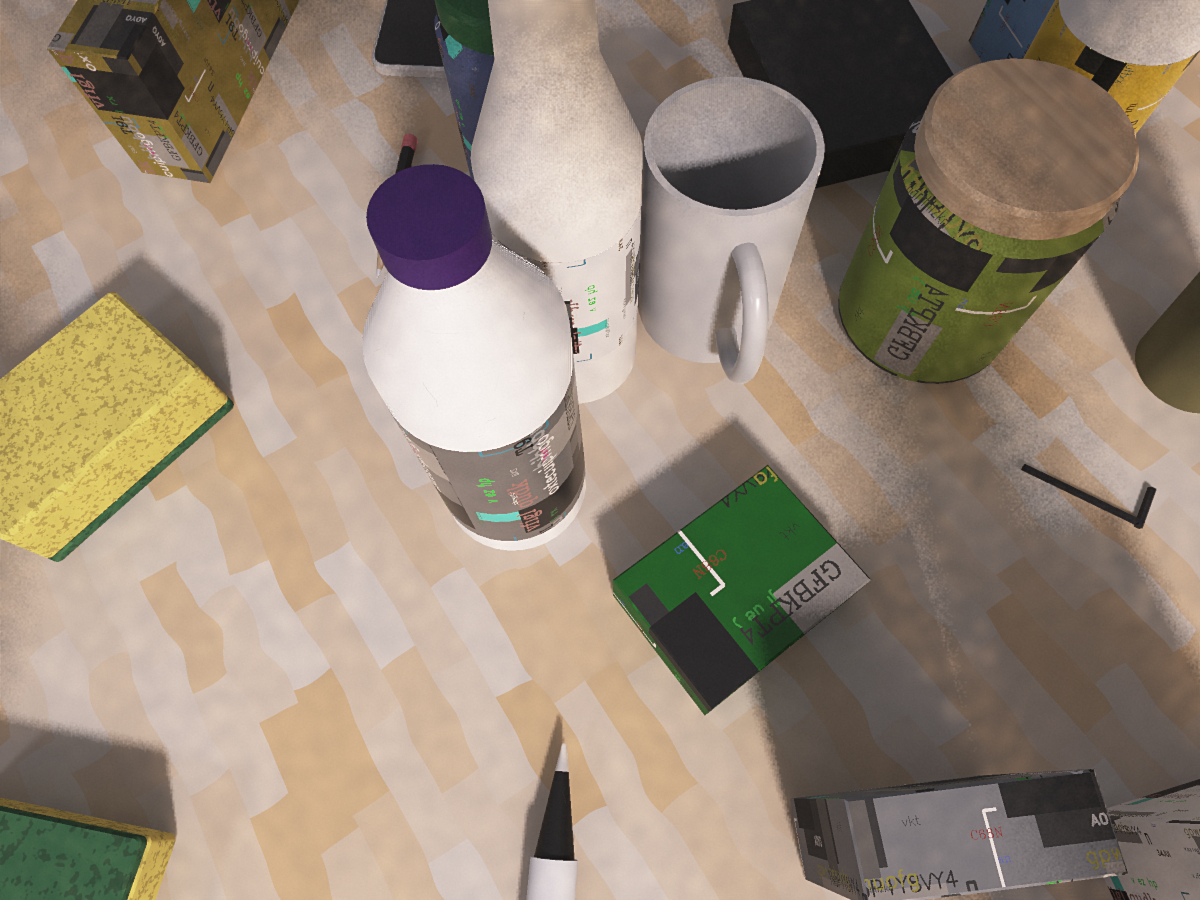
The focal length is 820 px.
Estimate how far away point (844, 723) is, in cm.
34.1
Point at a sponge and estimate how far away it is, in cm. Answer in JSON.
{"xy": [94, 425], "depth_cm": 36.0}
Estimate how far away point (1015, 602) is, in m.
0.359
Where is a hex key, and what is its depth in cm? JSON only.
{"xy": [1098, 502], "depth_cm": 37.2}
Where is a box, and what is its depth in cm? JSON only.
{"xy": [958, 836], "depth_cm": 24.5}
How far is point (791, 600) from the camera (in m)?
0.331
